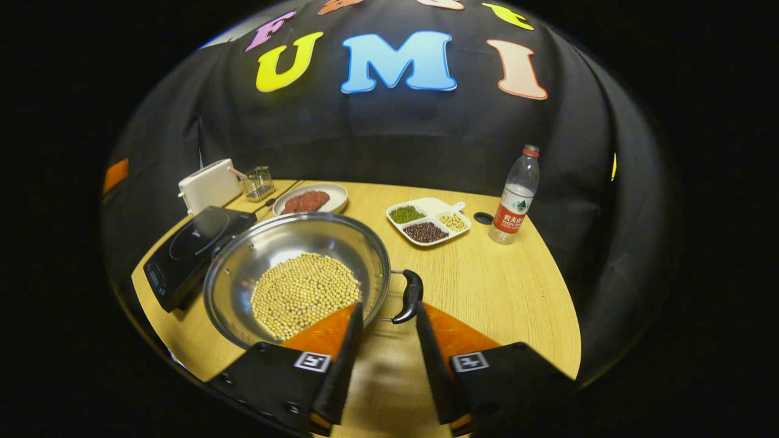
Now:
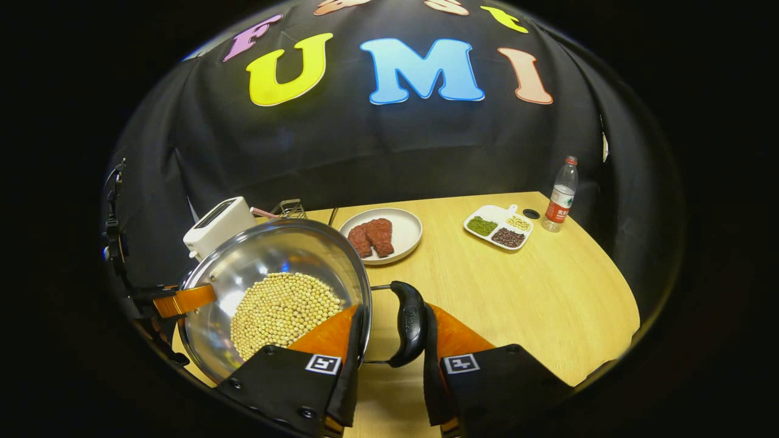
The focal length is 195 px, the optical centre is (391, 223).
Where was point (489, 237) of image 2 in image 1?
[402, 226]
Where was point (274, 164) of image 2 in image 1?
[265, 138]
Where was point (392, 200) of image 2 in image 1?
[349, 180]
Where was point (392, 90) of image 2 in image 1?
[361, 80]
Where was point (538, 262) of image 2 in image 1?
[446, 267]
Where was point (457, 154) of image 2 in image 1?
[419, 143]
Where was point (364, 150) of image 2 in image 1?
[332, 132]
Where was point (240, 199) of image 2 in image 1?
[227, 161]
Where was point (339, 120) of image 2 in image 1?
[316, 105]
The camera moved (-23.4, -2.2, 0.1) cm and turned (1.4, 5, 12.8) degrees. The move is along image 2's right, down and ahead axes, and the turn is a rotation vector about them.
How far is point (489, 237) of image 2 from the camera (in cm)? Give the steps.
In image 1: (402, 226)
Lens distortion: too large to triangulate
Depth ≈ 40.2 cm
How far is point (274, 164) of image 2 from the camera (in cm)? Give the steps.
In image 1: (265, 138)
Lens distortion: too large to triangulate
Depth ≈ 55.6 cm
